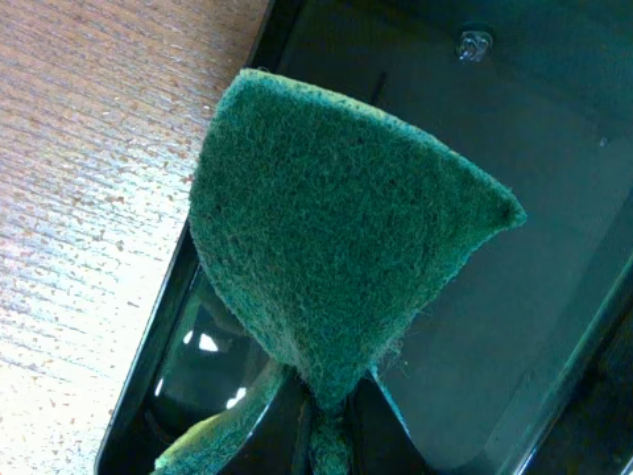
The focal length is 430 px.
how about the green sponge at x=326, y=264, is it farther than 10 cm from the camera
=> no
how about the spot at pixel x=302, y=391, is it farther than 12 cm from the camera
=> no
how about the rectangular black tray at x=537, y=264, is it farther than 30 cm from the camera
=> no
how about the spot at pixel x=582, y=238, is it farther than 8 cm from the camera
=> yes
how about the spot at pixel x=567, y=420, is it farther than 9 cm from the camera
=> yes
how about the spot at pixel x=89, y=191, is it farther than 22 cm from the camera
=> no
